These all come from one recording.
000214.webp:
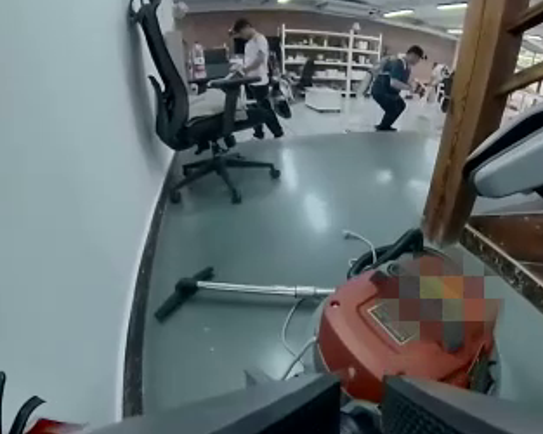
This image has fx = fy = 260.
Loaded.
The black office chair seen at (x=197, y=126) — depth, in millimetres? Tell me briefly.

About 1325 mm.

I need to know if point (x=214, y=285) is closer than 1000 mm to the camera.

Yes

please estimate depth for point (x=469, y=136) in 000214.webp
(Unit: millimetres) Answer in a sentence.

The camera is 727 mm from point (x=469, y=136) in 000214.webp.

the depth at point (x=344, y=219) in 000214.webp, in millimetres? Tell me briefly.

Looks like 1270 mm.

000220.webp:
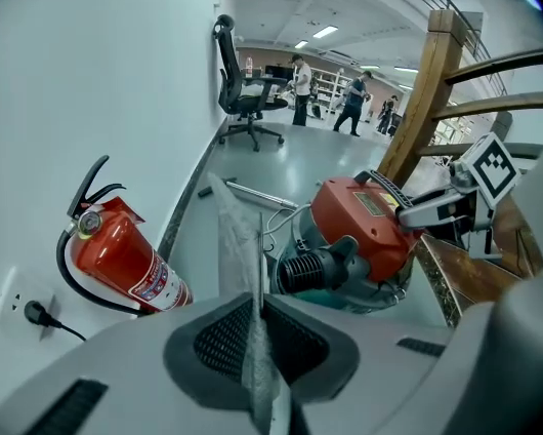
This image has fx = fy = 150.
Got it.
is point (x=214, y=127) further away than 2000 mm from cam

No

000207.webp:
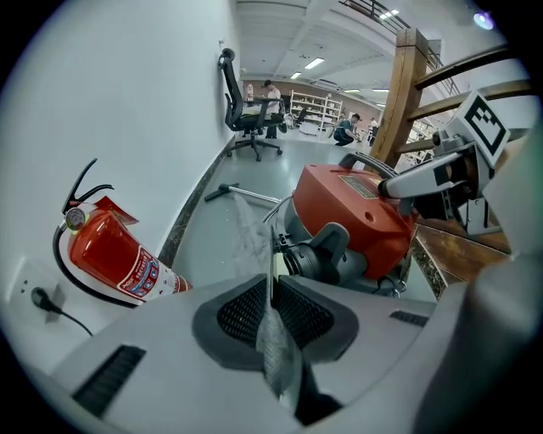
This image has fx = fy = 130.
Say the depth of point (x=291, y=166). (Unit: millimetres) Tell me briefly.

Somewhere near 1286 mm.

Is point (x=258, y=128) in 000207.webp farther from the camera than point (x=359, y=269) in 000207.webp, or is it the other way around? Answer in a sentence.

Point (x=258, y=128) in 000207.webp lies farther out.

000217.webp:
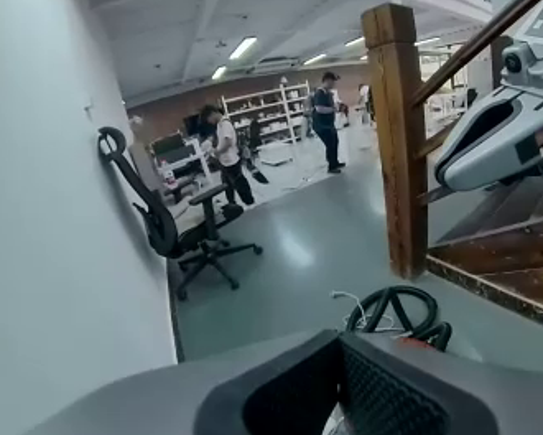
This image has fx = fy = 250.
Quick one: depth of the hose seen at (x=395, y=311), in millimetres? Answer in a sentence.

The depth is 928 mm.

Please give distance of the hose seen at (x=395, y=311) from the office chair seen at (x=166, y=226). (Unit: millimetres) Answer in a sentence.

I'd say 1263 mm.

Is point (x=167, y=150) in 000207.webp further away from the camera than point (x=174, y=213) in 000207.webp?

No

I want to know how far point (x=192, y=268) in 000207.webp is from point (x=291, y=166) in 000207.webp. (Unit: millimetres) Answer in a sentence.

It's about 1232 mm.

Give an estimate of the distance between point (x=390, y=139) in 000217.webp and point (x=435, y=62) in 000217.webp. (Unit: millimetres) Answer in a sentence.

It comes to 4521 mm.

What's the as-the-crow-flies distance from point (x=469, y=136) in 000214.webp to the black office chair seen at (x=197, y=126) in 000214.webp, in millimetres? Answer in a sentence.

It's about 1203 mm.

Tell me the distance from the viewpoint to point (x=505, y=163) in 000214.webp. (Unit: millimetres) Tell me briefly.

122 mm.

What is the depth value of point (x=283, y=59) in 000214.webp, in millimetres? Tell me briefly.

5744 mm or so.

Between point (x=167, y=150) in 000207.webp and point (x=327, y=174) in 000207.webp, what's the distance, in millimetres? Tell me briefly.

Around 630 mm, point to point.

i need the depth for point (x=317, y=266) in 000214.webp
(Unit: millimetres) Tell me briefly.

Somewhere near 992 mm.

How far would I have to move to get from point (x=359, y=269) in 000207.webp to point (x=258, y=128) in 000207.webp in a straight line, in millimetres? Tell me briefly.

Just about 1610 mm.

